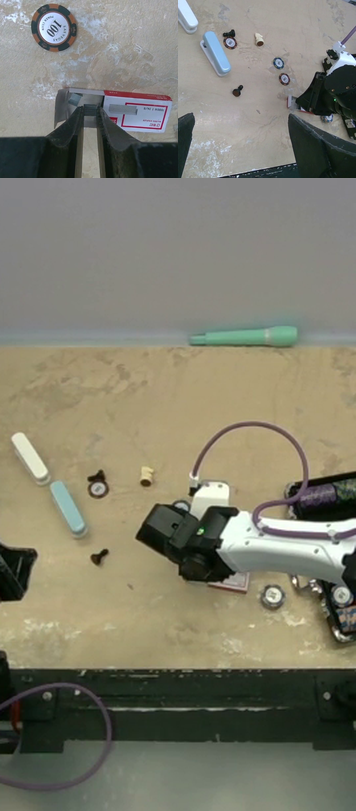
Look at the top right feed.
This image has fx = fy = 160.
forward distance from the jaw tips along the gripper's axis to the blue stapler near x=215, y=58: 0.222 m
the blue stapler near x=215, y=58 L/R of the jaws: left
